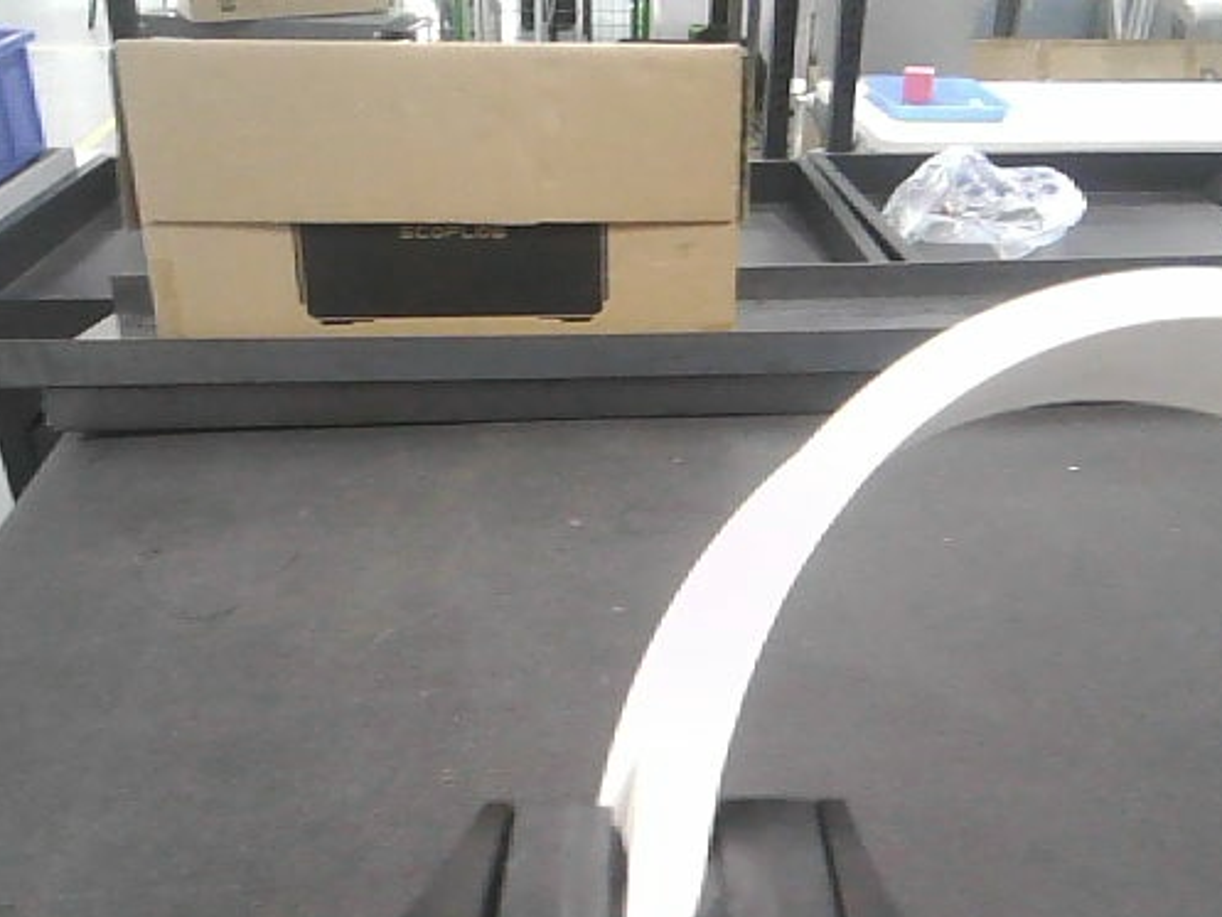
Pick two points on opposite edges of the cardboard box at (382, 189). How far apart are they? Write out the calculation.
Physical size ~ 46.7 cm
Opposite edges: (138, 189), (738, 189)
Size in pixels = 738 - 138 = 600 px
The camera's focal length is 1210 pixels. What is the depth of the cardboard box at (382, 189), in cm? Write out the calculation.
Distance = focal length * physical size / size in pixels = 1210 * 46.7 / 600 = 94.2 cm
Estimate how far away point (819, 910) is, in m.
0.09
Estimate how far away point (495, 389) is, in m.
1.02
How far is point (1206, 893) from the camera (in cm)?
55.7
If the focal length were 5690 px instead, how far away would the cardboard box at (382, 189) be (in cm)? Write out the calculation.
Distance = focal length * physical size / size in pixels = 5690 * 46.7 / 600 = 442.9 cm
